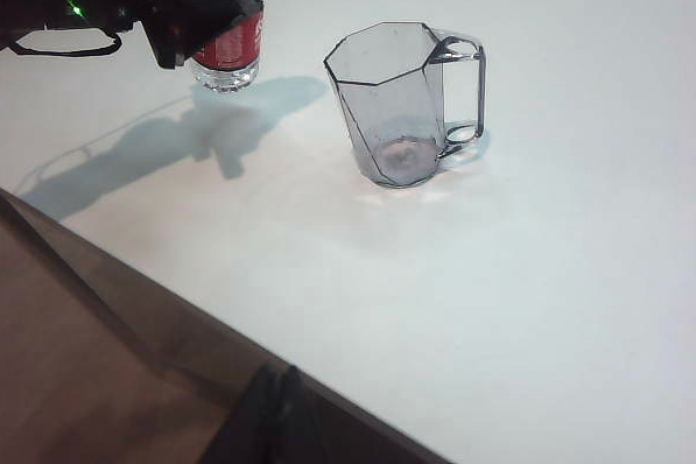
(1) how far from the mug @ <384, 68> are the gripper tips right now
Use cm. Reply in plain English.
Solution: The distance separating the mug @ <384, 68> from the fingertips is 33.2 cm.
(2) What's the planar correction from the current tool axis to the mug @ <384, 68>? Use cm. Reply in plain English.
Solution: The alignment correction needed for the mug @ <384, 68> in the gripper frame is 4.3 cm to the right and 5.4 cm down.
